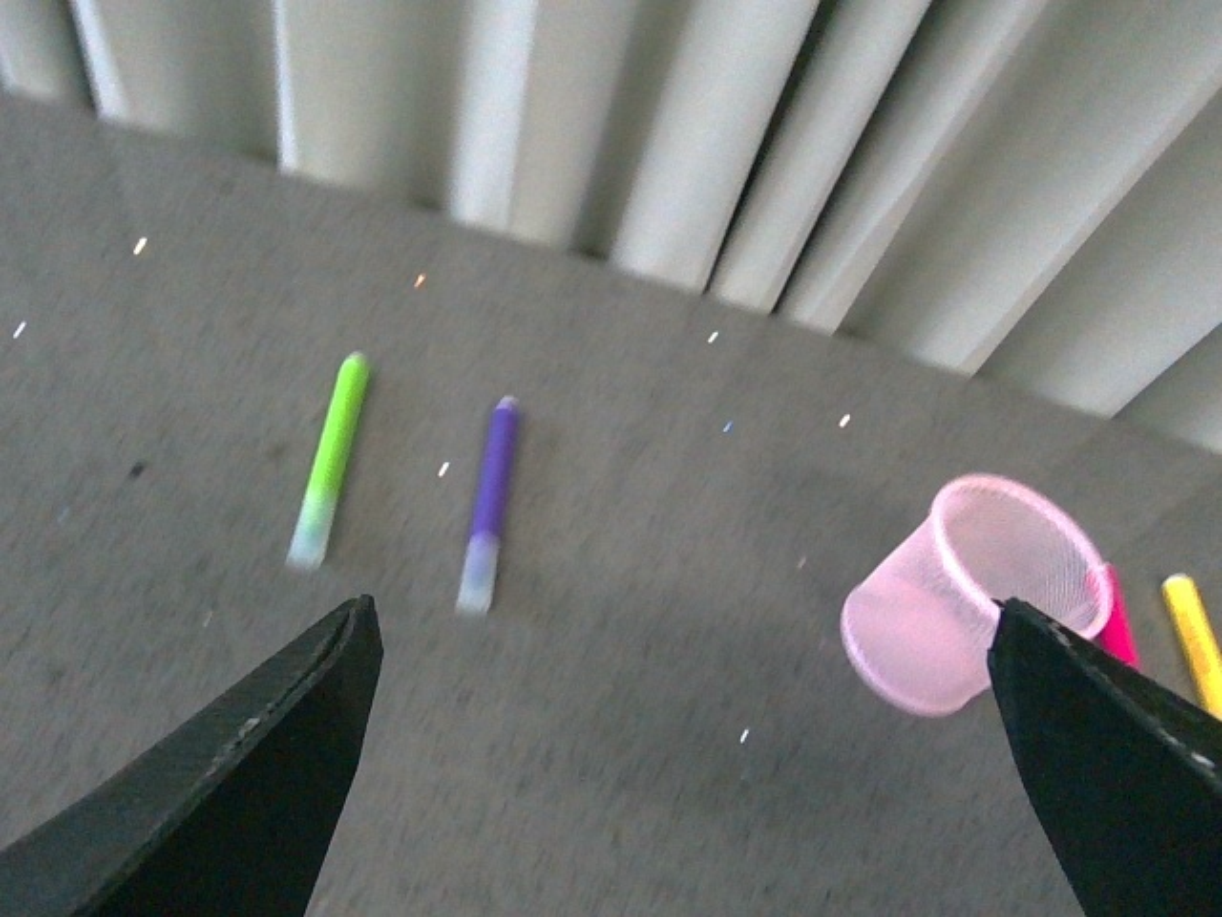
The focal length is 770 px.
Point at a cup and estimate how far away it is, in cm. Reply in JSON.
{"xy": [1016, 533], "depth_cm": 38.5}
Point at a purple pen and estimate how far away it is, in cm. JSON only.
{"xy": [503, 428], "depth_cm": 42.9}
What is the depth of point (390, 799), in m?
0.30
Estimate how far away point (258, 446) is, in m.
0.39
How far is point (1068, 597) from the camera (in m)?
0.36
